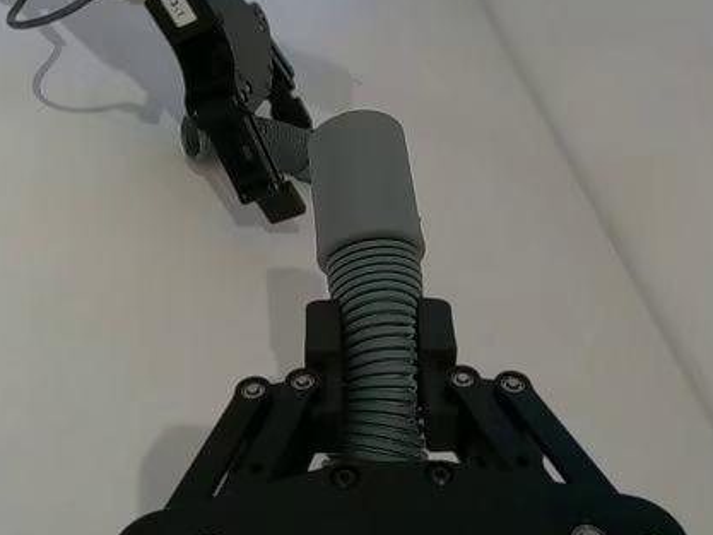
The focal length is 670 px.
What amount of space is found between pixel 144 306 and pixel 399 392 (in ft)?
0.59

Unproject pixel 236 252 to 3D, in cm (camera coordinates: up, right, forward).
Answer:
(0.8, -6.2, 34.6)

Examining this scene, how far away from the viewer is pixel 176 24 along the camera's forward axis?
278mm

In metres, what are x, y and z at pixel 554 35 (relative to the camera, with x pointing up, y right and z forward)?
(0.258, 0.220, 0.734)

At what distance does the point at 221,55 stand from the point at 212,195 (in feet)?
0.30

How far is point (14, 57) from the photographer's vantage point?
1.169ft

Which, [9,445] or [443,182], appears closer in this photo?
[9,445]

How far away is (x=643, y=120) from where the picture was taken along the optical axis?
0.62 m

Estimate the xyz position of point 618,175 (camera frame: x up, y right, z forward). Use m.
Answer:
(0.088, 0.249, 0.638)

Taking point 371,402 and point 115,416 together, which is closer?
point 371,402

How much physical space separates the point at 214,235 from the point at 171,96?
0.10 meters

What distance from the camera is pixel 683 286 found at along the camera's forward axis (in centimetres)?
56.7

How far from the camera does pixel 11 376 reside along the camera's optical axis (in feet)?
0.86

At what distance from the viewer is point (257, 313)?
0.33 m

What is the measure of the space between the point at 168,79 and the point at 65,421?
0.22m

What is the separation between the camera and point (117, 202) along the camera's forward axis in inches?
13.07

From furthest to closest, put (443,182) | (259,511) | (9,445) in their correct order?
1. (443,182)
2. (9,445)
3. (259,511)

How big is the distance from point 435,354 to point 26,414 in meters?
0.18

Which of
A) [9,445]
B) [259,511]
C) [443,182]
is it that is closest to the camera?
[259,511]

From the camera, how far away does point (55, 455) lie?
0.824 ft

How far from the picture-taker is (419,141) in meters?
0.53

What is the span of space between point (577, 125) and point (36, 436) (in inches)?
23.56
